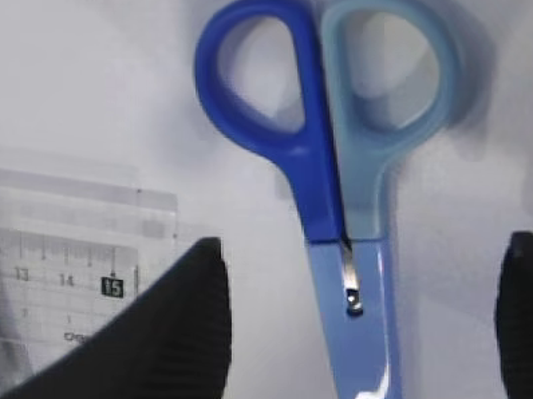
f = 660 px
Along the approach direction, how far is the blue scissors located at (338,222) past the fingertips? 21mm
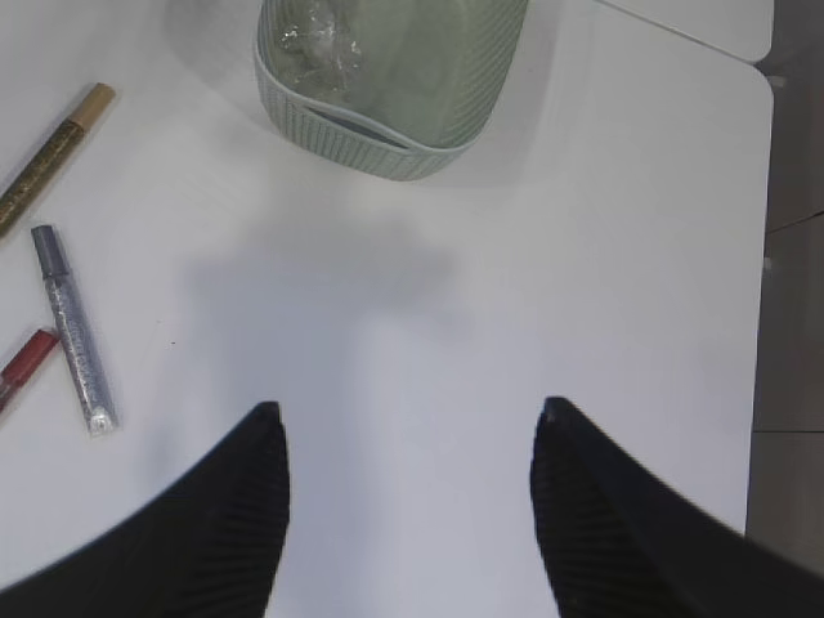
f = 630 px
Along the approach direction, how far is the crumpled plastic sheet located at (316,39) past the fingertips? 357mm
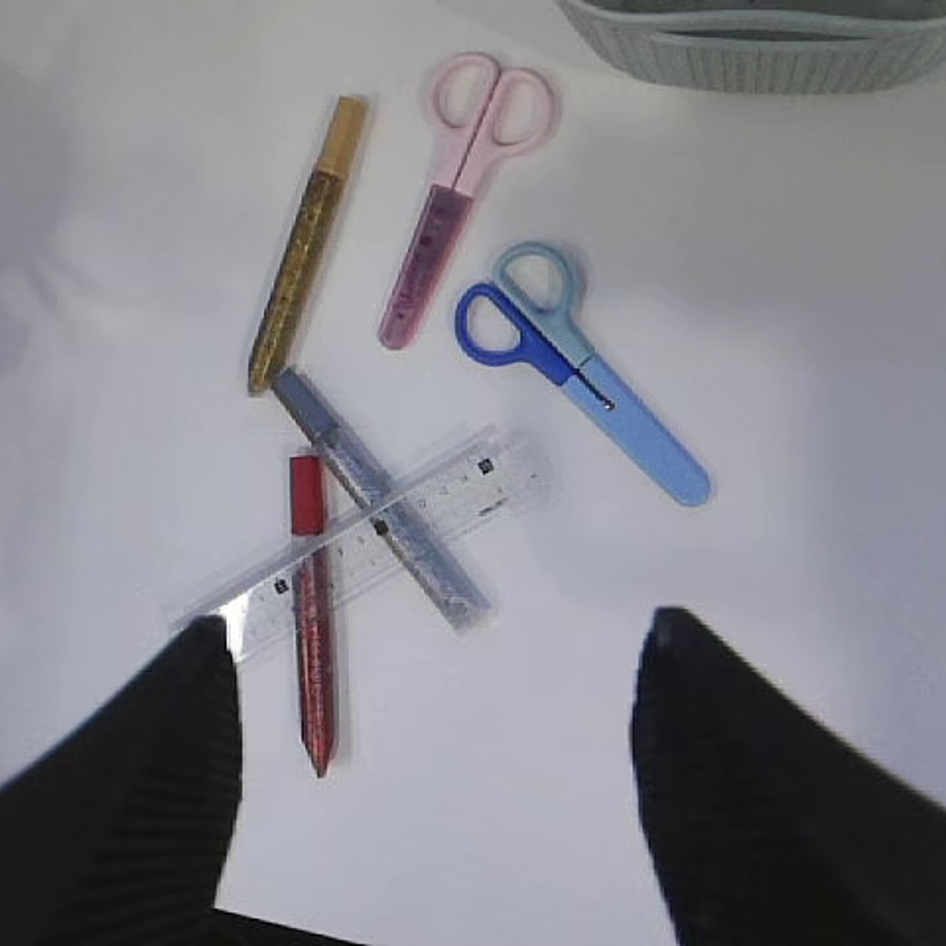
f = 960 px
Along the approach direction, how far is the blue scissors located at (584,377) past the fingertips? 250mm
